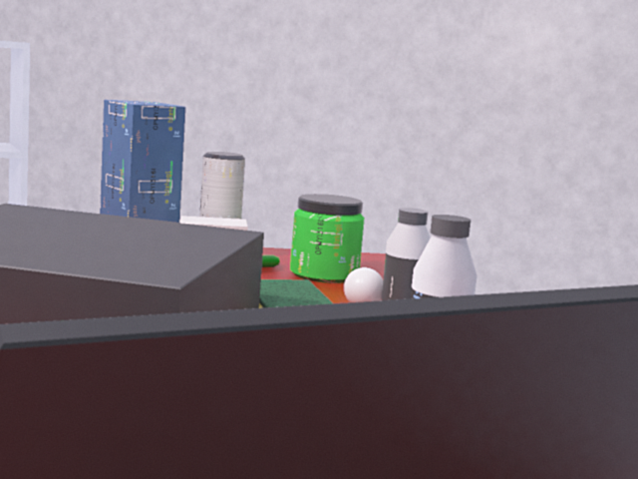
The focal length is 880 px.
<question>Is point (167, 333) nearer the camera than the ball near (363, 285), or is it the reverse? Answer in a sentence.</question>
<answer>That would be point (167, 333).</answer>
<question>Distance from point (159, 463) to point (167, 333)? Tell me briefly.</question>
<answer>Best guess: 0.057 m.</answer>
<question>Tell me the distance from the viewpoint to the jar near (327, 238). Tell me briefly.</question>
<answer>1.022 m or so.</answer>
